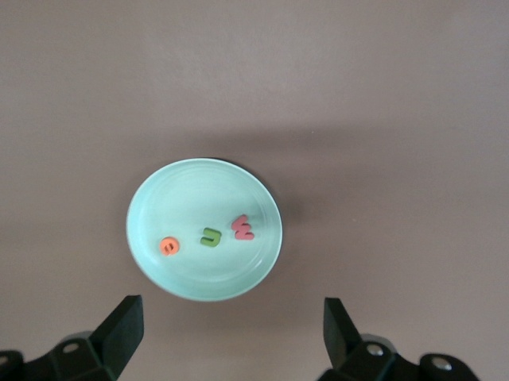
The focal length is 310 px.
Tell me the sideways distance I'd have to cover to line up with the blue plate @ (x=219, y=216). Best guess: 3.6 cm left.
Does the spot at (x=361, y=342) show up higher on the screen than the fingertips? No.
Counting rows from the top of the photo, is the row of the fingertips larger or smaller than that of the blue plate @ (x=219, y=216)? The row number is larger for the fingertips.
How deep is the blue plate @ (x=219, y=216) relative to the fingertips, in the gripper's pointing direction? That'd be 24.8 cm.
